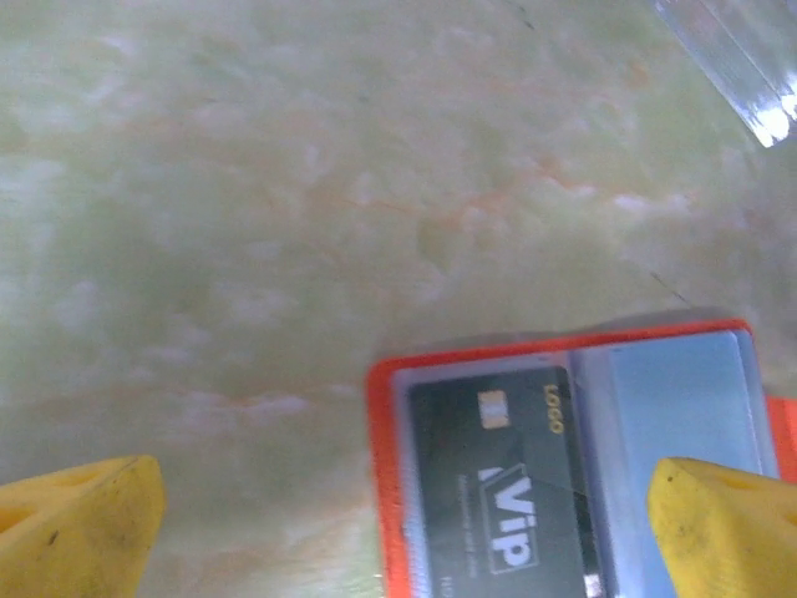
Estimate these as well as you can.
(1) Along the line the hand is pointing, how far ahead of the fingertips does the black credit card seen at <493, 436> lie? I need it in centimeters. Just the number.
Solution: 4.2
(2) to reach the black credit card seen at <493, 436> do the jaws go right?
Solution: Yes
